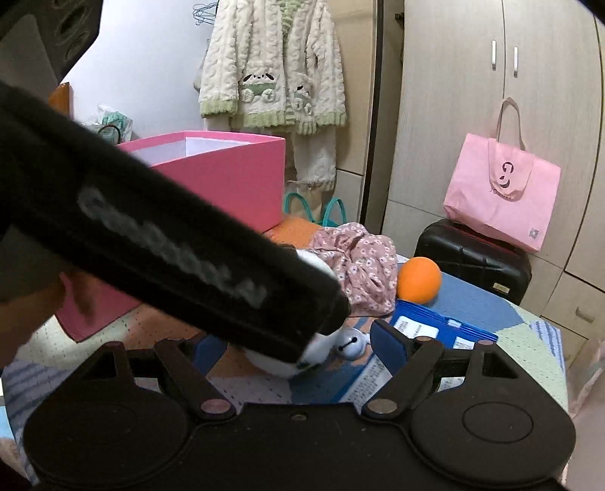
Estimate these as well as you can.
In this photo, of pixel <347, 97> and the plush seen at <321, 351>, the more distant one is pixel <347, 97>.
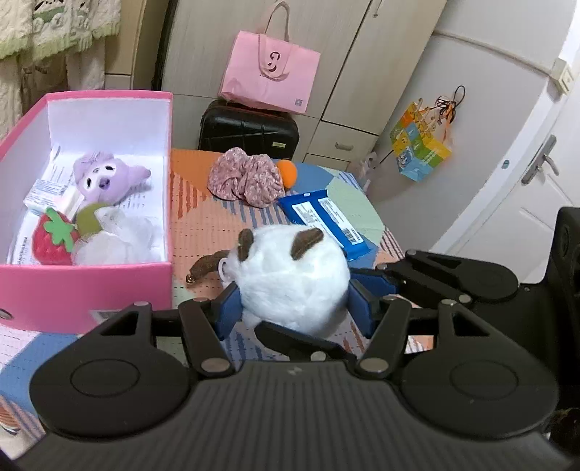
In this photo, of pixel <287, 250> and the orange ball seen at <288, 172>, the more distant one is the orange ball seen at <288, 172>.
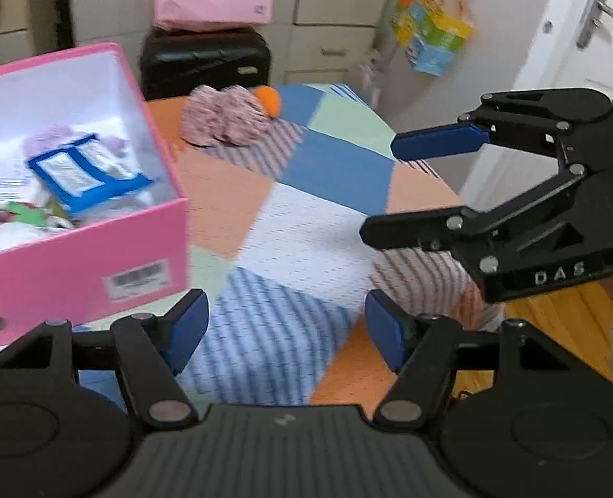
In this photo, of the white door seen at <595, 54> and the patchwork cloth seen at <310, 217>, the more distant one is the white door.
